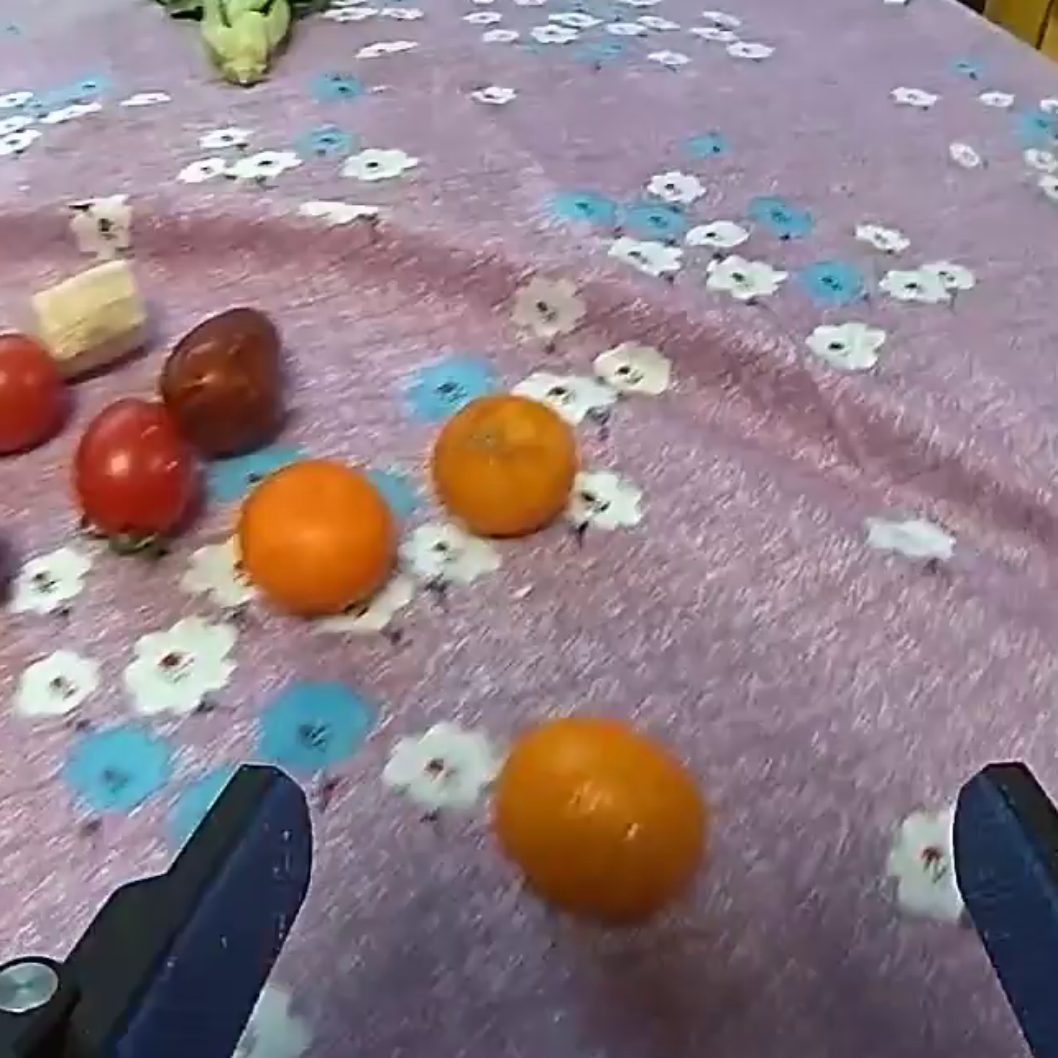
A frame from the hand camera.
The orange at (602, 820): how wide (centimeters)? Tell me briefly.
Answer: Side to side, the width of the orange at (602, 820) is about 3.8 cm.
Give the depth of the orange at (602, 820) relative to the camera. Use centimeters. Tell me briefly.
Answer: The orange at (602, 820) sits 16.3 cm from the camera.
